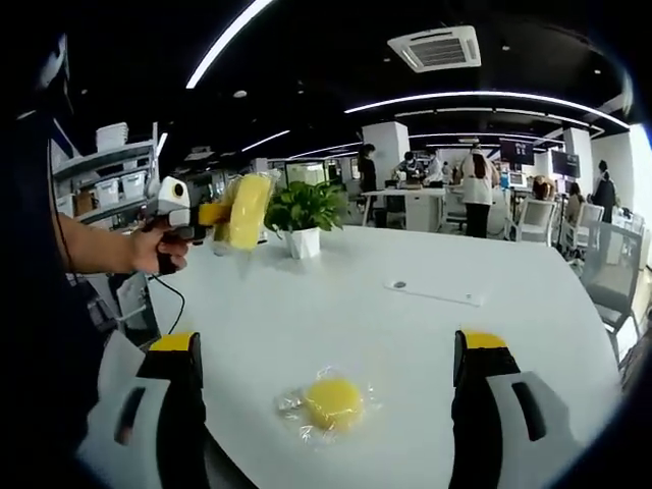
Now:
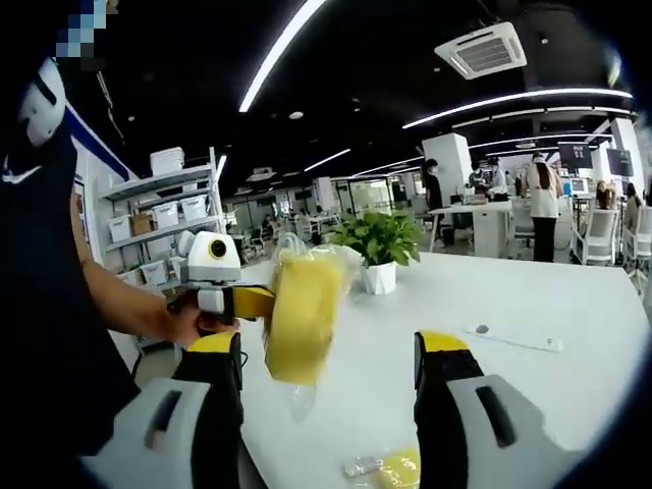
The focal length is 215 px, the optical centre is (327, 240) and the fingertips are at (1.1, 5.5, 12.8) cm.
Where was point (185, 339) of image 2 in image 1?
[146, 263]
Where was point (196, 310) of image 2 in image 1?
[160, 233]
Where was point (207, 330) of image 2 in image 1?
[165, 253]
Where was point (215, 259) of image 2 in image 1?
[176, 197]
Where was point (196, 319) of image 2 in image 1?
[157, 244]
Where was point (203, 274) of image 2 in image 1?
[168, 206]
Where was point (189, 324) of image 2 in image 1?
[152, 249]
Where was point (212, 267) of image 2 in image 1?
[174, 202]
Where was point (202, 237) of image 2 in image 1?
[168, 180]
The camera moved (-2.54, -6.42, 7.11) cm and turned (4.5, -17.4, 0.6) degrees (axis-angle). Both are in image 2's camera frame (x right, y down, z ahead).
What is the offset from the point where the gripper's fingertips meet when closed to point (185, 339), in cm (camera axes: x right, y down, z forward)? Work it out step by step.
Match in image 1: (146, 263)
Lens distortion: too large to triangulate
Depth ≈ 21.7 cm
Right of the camera ≈ -18.8 cm
Down from the camera ≈ 13.1 cm
Offset = (right, down, depth) - fingertips = (-18.8, 13.1, 21.7) - (1.1, 5.5, 12.8) = (-19.9, 7.6, 8.9) cm
Would closing now pinch that exact spot? no
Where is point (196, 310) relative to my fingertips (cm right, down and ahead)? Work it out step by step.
Match in image 1: (160, 233)
Lens distortion: too large to triangulate
Depth ≈ 21.1 cm
Right of the camera ≈ -15.6 cm
Down from the camera ≈ 8.2 cm
Offset = (right, down, depth) - fingertips = (-15.6, 8.2, 21.1) - (1.1, 5.5, 12.8) = (-16.7, 2.7, 8.3) cm
Would closing now pinch that exact spot? no
